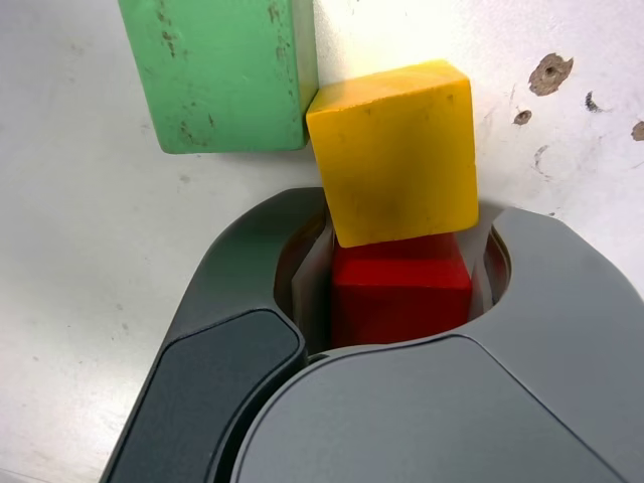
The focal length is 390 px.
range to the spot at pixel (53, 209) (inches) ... 6.5
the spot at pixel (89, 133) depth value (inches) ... 5.7
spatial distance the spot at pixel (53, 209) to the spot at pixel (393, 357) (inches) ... 6.5
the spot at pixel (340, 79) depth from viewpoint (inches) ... 4.8
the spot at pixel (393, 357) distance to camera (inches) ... 2.5
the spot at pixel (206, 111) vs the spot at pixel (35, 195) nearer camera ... spot at pixel (206, 111)
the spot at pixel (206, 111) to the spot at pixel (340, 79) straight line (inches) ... 1.8
